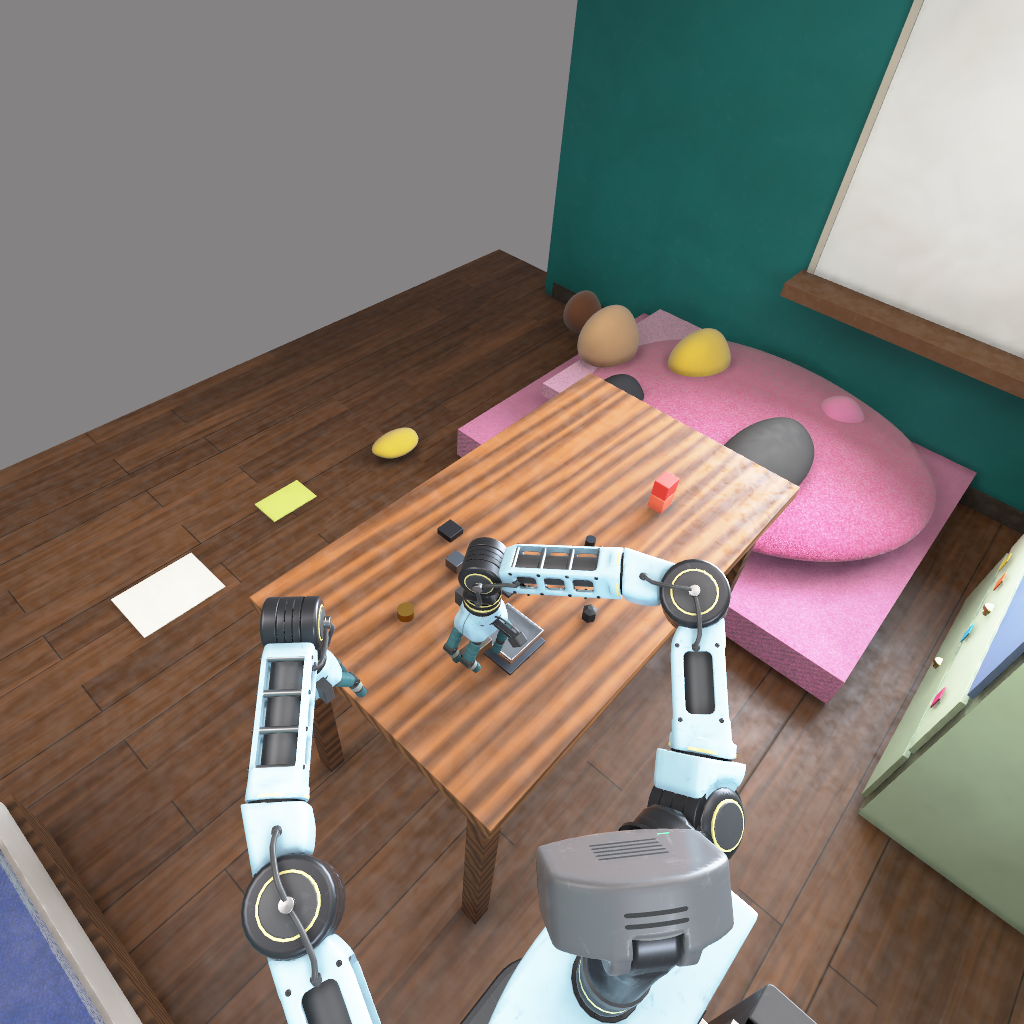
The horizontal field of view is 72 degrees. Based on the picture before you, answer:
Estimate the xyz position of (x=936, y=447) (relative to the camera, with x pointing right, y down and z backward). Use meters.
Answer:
(1.821, -0.277, -3.008)

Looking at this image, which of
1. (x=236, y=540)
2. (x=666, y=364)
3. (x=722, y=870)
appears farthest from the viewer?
(x=666, y=364)

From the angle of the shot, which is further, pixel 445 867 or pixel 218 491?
pixel 218 491

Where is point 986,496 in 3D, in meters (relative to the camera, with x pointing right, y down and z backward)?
(2.003, -0.065, -2.960)

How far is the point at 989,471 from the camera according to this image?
291.2 centimetres

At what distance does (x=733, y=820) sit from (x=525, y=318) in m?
3.344

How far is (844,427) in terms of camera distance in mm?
2810

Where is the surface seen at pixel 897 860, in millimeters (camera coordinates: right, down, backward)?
(1090, 985, -1982)

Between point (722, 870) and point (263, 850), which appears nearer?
point (722, 870)

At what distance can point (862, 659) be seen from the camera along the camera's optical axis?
2.447 m

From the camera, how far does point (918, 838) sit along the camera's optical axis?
1950mm

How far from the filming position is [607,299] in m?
3.785

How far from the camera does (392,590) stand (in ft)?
4.996

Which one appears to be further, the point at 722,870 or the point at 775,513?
the point at 775,513

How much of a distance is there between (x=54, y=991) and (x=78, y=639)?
4.344ft

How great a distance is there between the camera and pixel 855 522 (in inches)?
97.93

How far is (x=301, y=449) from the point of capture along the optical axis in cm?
299.4

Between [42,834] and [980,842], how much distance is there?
2364mm

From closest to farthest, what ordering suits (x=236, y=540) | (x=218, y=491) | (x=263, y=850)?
1. (x=263, y=850)
2. (x=236, y=540)
3. (x=218, y=491)

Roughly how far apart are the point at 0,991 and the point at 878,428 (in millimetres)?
3114

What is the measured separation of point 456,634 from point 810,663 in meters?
1.554

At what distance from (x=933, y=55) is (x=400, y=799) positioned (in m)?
2.931

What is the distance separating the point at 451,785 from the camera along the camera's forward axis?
48.71 inches
